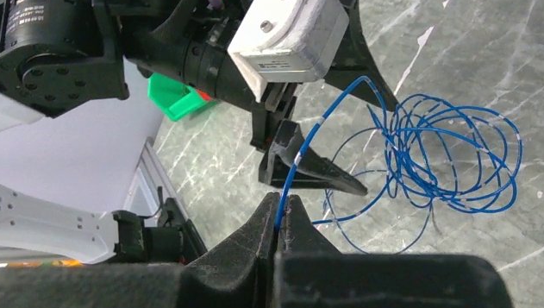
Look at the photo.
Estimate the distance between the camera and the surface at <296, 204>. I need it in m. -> 0.124
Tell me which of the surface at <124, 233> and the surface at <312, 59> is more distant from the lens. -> surface at <124, 233>
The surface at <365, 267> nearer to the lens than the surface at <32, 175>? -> yes
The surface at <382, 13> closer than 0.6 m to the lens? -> yes
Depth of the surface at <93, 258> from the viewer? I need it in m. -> 0.542
